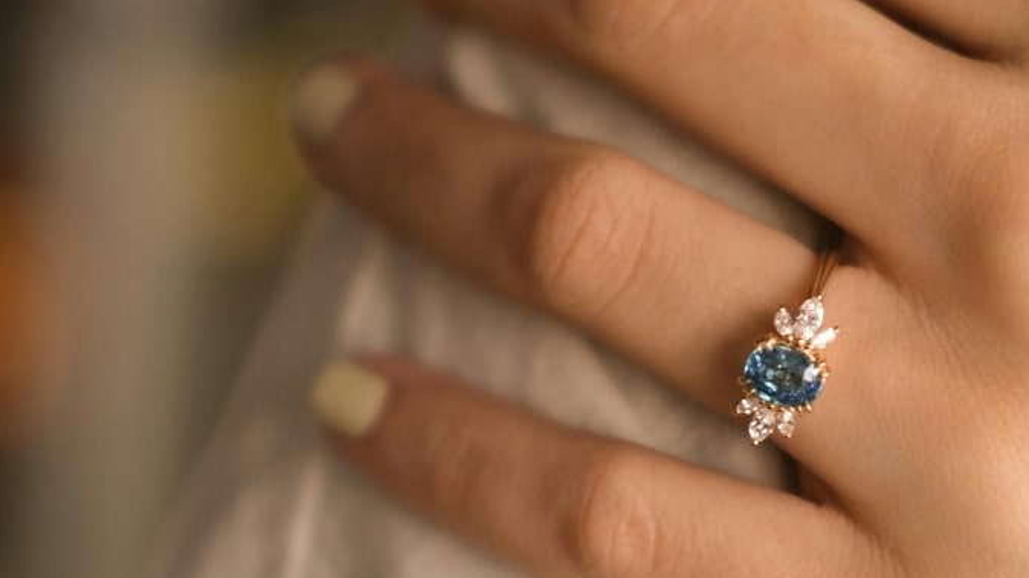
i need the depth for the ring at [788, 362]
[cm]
20.2 centimeters
